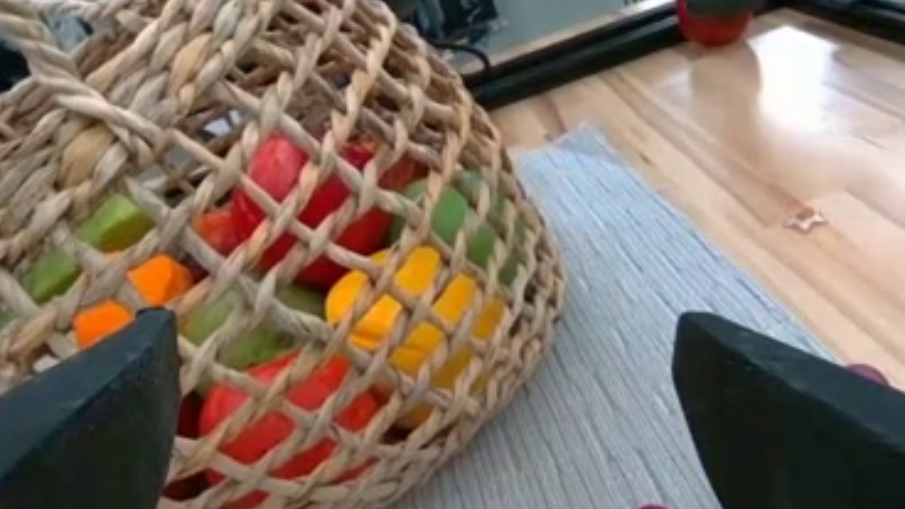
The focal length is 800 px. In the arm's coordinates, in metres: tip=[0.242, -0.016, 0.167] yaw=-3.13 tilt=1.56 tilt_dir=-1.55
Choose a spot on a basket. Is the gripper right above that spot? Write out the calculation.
Basket: pixel (237, 62)
Spot straight below the gripper: below the picture
Error right in the picture ≈ -0.049 m
Error up in the picture ≈ 0.171 m
Picture right, in the arm's axes = (cos(yaw), sin(yaw)) = (cos(-3.13), sin(-3.13)) = (-1.000, -0.012)
Picture up, in the arm's axes = (-sin(yaw), cos(yaw)) = (0.012, -1.000)
Move = error right × picture right + error up × picture up = -0.049 × (-1.000, -0.012) + 0.171 × (0.012, -1.000) = (0.051, -0.170) m
Target = tip + move = (0.242, -0.016) + (0.051, -0.170) = (0.293, -0.186) m
Distance to move = √(0.051² + (-0.170)²) = 0.177 m
Lined up (within 0.02 m)? 0.177 ≥ 0.02, so no
